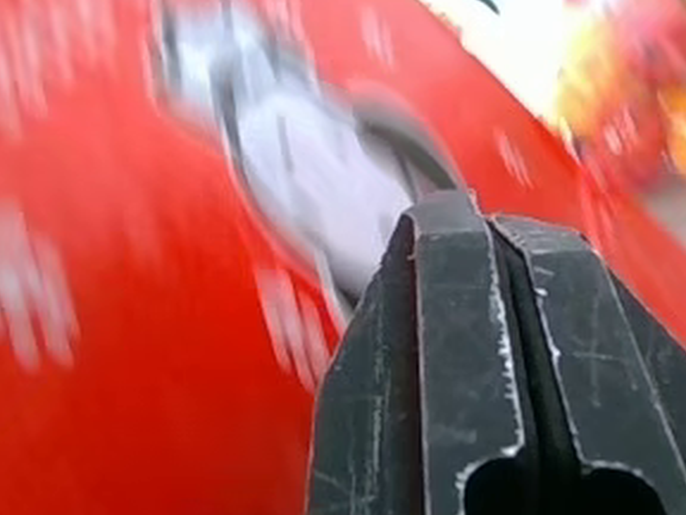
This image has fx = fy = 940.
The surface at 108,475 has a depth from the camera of 4 inches.
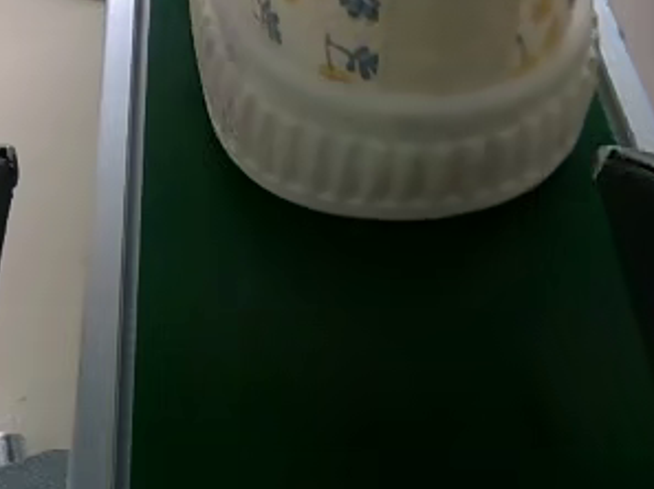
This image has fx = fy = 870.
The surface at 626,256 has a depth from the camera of 4 inches.
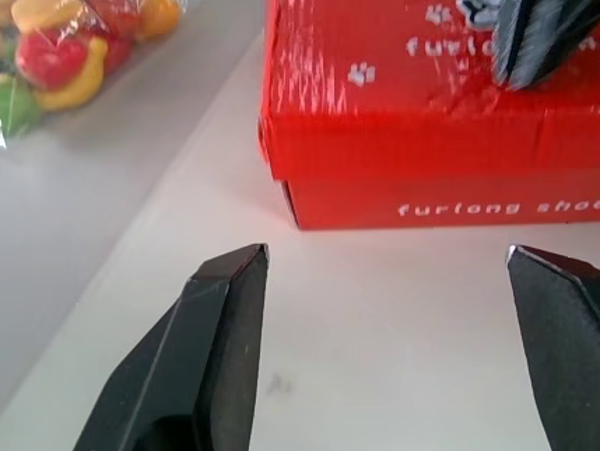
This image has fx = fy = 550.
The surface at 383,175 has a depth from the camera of 8 inches.
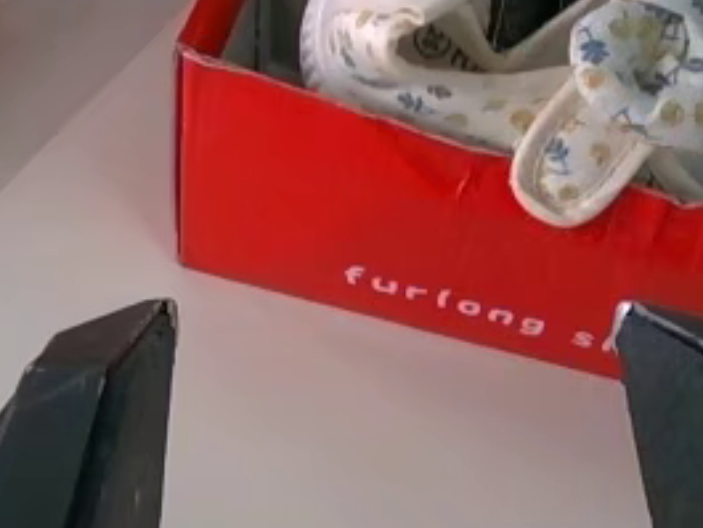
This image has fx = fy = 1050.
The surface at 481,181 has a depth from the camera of 9 inches.
